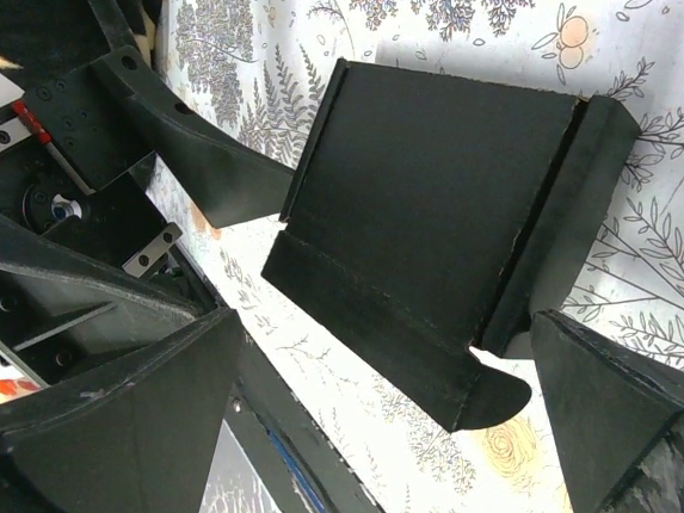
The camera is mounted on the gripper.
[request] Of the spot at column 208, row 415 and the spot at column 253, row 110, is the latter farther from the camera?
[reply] Yes
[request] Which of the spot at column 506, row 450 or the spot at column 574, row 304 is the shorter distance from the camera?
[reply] spot at column 574, row 304
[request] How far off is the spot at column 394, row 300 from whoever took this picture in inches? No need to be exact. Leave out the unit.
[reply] 7
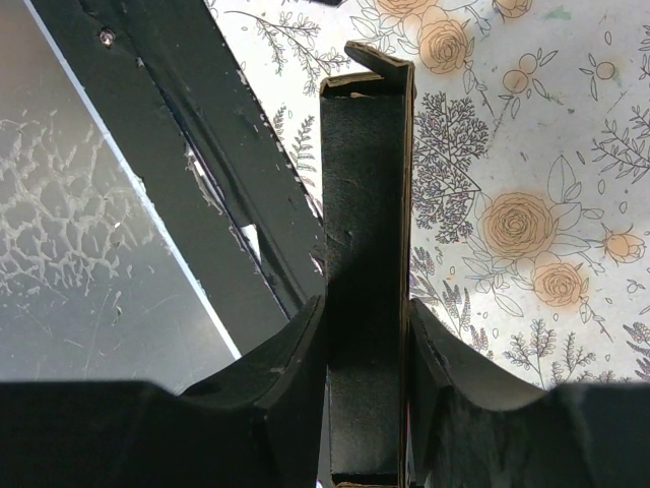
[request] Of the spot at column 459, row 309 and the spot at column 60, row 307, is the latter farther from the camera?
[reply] Yes
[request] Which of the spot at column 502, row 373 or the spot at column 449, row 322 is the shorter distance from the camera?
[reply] spot at column 502, row 373
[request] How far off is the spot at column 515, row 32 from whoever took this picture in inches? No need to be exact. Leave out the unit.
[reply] 8
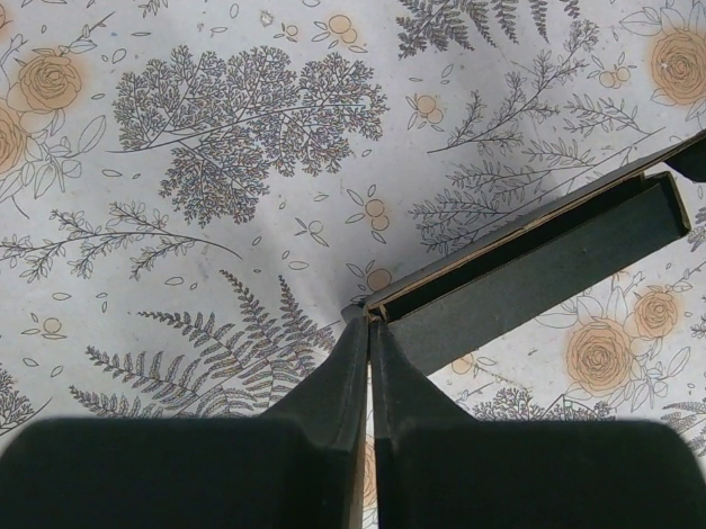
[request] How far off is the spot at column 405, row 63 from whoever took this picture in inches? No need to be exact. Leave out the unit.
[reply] 10
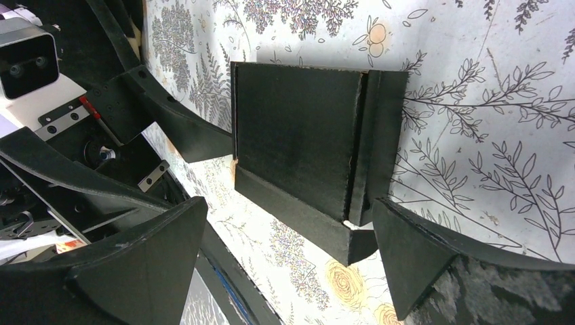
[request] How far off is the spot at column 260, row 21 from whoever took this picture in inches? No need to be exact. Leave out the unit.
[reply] 9
